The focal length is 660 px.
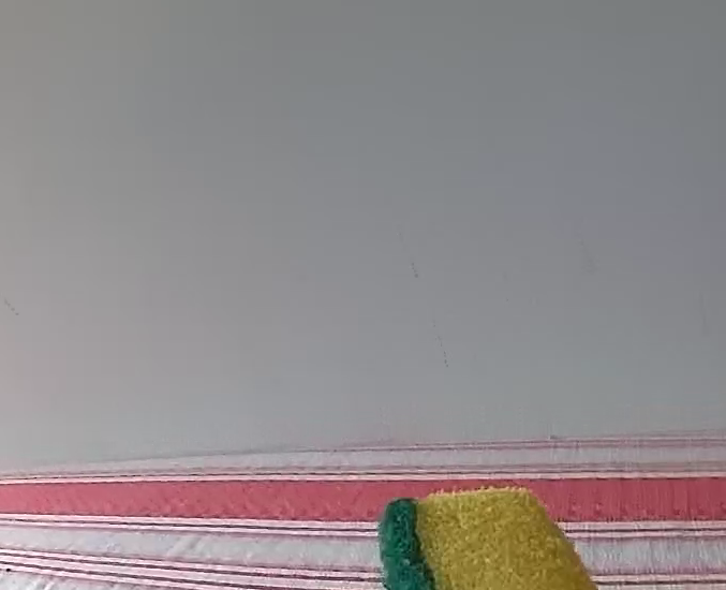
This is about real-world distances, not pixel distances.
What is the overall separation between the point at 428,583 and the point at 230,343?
354mm

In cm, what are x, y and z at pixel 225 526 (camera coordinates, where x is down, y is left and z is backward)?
(11.5, 7.4, -32.5)

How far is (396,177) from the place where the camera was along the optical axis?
395 millimetres

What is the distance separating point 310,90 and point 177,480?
252 mm

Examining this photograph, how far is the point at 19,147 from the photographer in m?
0.463

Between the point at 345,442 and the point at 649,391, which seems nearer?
the point at 649,391

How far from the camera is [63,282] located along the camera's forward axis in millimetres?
468

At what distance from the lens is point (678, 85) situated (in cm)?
34.5

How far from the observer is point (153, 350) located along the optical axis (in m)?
0.455

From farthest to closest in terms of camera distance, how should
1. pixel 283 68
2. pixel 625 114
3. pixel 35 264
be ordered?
pixel 35 264
pixel 283 68
pixel 625 114

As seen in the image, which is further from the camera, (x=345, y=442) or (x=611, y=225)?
(x=345, y=442)

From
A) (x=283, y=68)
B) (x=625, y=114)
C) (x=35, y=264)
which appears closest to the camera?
(x=625, y=114)

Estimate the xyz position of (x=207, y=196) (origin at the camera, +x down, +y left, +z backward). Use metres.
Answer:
(-0.068, 0.102, -0.427)

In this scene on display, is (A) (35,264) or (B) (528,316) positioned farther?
(A) (35,264)

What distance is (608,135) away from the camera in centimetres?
36.0

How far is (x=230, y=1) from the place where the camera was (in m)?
0.405

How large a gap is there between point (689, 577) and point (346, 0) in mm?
367

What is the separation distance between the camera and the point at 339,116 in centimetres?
39.8

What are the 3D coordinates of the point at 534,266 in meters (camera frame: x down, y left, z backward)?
(-0.019, -0.099, -0.381)

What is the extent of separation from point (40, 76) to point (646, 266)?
1.480ft

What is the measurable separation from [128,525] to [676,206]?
36.1cm

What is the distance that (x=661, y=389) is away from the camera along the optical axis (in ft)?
1.214
